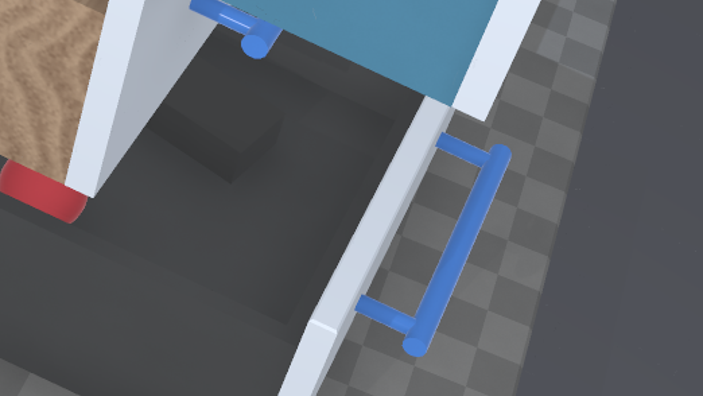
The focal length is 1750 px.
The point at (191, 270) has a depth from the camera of 806 mm.
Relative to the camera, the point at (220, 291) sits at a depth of 802 mm.
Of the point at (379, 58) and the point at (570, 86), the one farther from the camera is the point at (570, 86).
